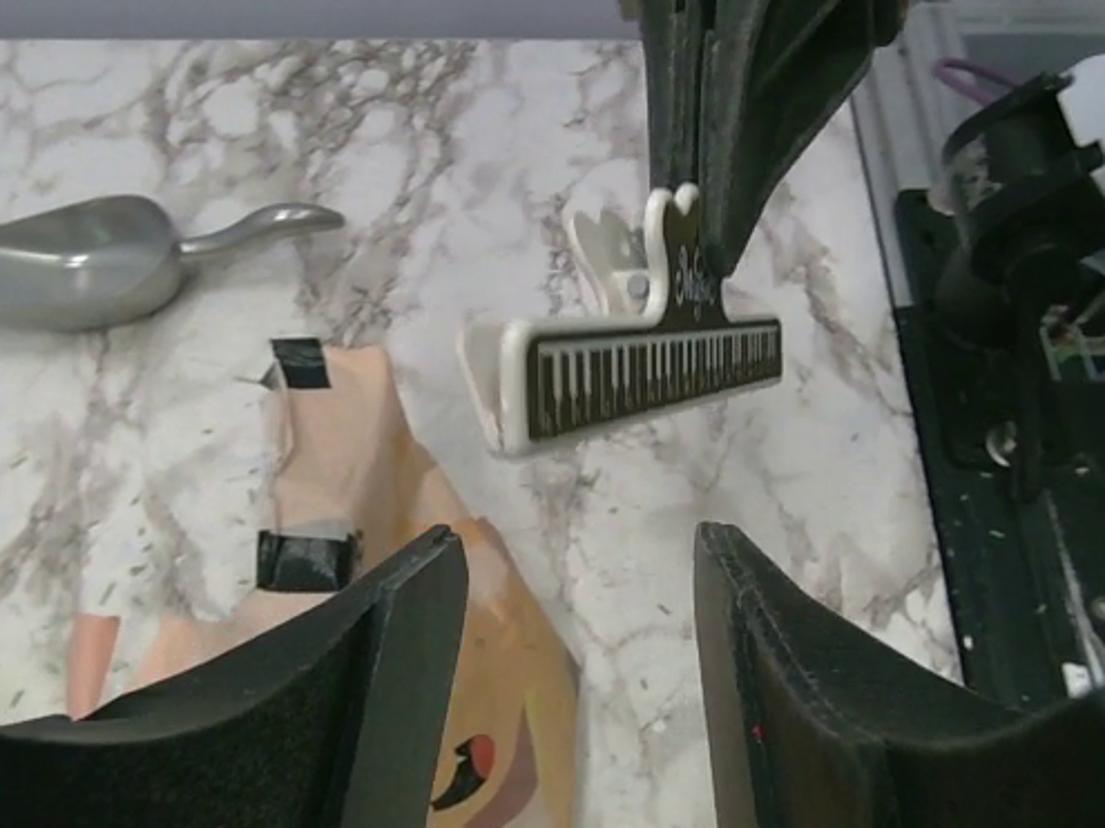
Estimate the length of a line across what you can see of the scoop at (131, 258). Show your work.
True span ≈ 7.5 cm
Edge pixels: (116, 195), (146, 316)
Span in pixels = √((146 - 116)² + (316 - 195)²) = 125 px
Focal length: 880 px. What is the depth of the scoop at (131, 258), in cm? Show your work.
Depth = focal length × true span / span in pixels = 880 × 7.5 / 125 = 52.8 cm
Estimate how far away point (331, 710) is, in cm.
8.0
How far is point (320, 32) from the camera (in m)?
0.675
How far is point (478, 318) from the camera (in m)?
0.526
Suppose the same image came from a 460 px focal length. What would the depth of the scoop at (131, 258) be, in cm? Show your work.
Depth = focal length × true span / span in pixels = 460 × 7.5 / 125 = 27.6 cm
